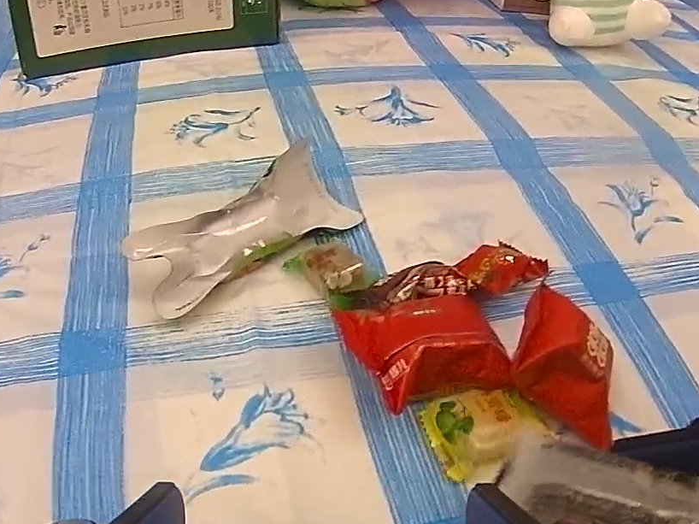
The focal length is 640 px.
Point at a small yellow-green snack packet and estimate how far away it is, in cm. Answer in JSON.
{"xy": [470, 430], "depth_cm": 21.6}
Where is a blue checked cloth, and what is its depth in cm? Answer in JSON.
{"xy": [28, 387], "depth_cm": 23.5}
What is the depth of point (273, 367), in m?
0.247
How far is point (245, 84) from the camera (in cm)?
40.1
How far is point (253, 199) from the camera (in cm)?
27.7
